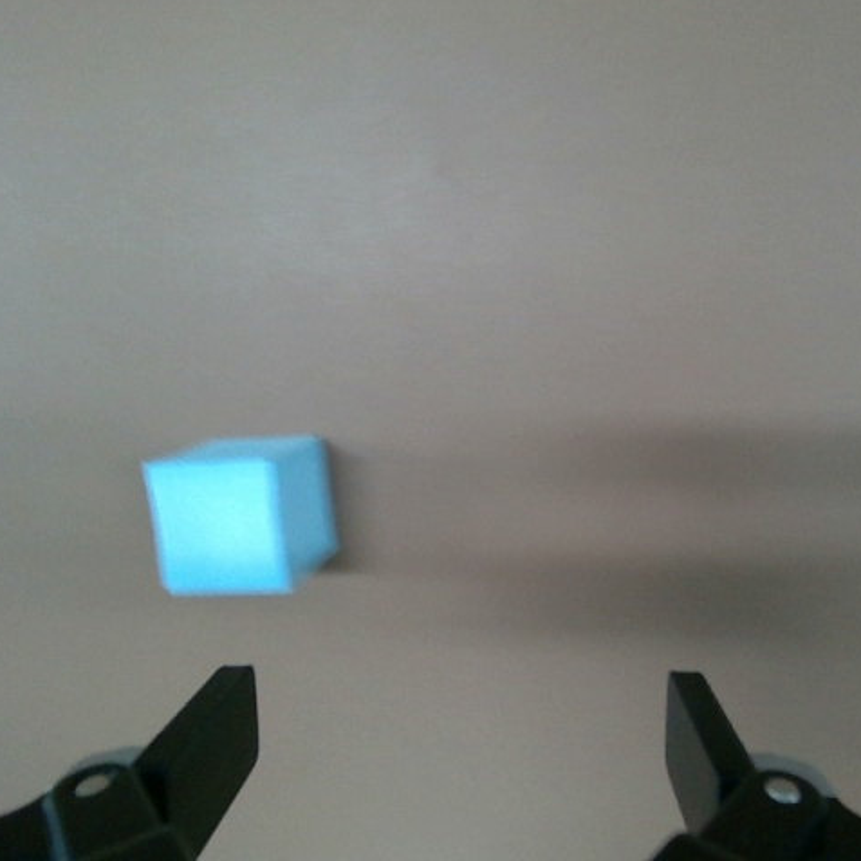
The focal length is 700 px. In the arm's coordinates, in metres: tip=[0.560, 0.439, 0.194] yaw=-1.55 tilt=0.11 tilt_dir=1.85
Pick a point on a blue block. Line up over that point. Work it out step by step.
Blue block: at (242, 508)
Going straight down, the gripper lands at: (530, 493)
Error right in the image ≈ -0.121 m
Error up in the image ≈ 0.007 m (measured parallel to the ground, though from here the point appears below the landing spot)
Image right, in the arm's axes = (cos(yaw), sin(yaw)) = (cos(-1.55), sin(-1.55)) = (0.021, -1.000)
Image up, in the arm's axes = (-sin(yaw), cos(yaw)) = (1.000, 0.021)
Move = error right * image right + error up * image up = -0.121 * (0.021, -1.000) + 0.007 * (1.000, 0.021) = (0.004, 0.121) m
Target = tip + move = (0.560, 0.439) + (0.004, 0.121) = (0.564, 0.560) m
Length of the move = sqrt(0.004^2 + 0.121^2) = 0.121 m
Lined up already (within 0.02 m)? 0.121 >= 0.02, so no
